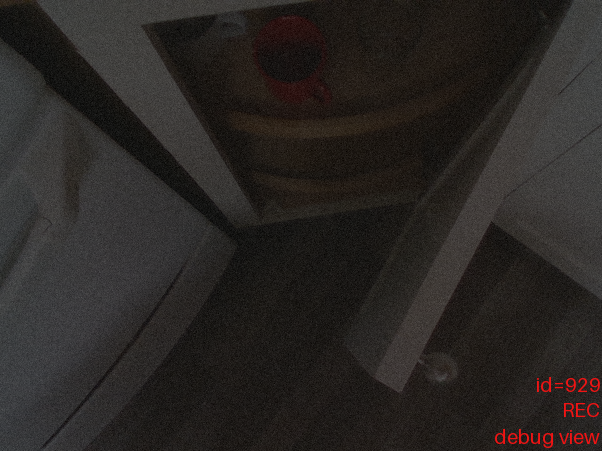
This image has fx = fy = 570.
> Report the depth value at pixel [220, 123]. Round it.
75 cm
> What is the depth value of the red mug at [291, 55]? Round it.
74 cm
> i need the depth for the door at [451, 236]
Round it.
36 cm
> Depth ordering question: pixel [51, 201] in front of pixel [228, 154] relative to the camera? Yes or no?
yes
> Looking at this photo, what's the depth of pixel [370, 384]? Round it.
110 cm
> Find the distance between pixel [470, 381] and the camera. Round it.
109 cm
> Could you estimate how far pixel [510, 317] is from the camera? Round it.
111 cm
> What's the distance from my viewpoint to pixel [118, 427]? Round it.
110 cm
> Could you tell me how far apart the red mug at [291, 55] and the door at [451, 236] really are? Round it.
46 cm
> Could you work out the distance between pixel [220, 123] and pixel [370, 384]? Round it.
61 cm
